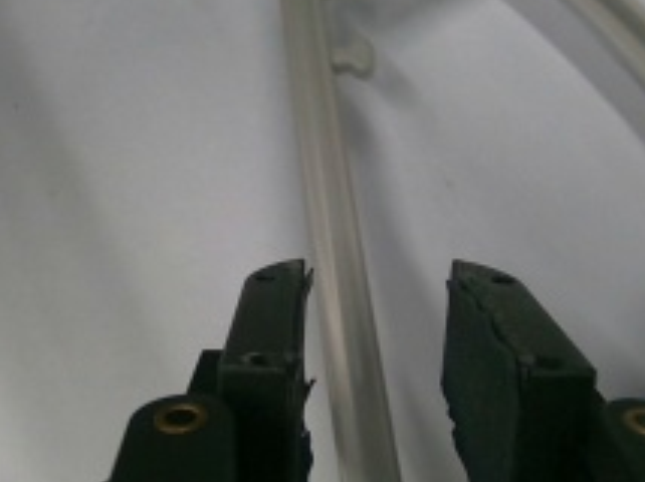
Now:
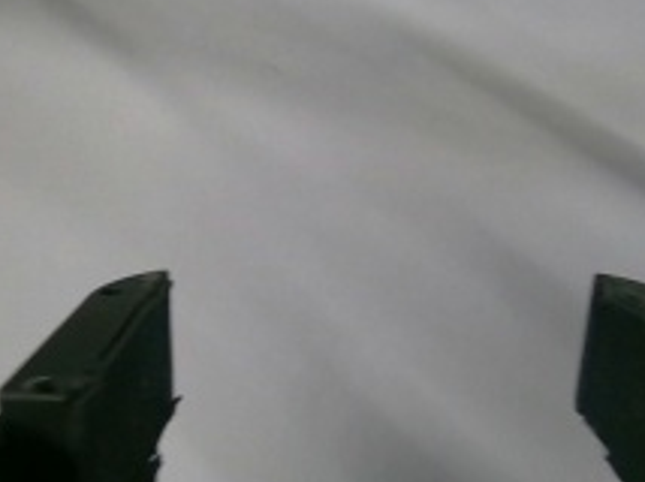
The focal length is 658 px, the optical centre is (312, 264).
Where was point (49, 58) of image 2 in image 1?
hidden
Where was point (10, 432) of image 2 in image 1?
on the gripper
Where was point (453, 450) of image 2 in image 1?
out of view
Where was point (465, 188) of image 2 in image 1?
out of view
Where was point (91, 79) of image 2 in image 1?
out of view
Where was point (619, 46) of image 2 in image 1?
out of view
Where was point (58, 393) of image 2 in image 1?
on the gripper
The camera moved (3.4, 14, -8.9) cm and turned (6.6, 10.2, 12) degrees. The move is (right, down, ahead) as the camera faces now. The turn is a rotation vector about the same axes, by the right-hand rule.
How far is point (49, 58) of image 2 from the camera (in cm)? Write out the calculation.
Same point in image 1: hidden, so can't triangulate
Depth ≈ 22.1 cm
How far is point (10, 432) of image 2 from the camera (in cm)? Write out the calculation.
Same point in image 1: it moves with the camera, so can't triangulate
Depth ≈ 6.7 cm
